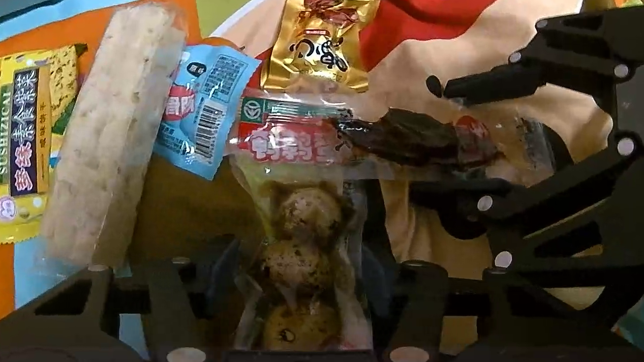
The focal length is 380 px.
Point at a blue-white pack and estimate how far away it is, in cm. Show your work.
Location: (211, 82)
Edge pixels: (178, 166), (226, 46)
Size in pixels = sqrt((226 - 178)^2 + (166 - 46)^2) = 129 px
Physical size ≈ 6.5 cm
Distance = focal length * physical size / size in pixels = 380 * 6.5 / 129 = 19.1 cm
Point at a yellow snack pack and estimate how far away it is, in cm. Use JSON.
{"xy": [35, 93], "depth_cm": 16.5}
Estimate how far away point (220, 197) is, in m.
0.172
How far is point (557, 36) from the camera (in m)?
0.154
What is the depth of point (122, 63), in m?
0.152
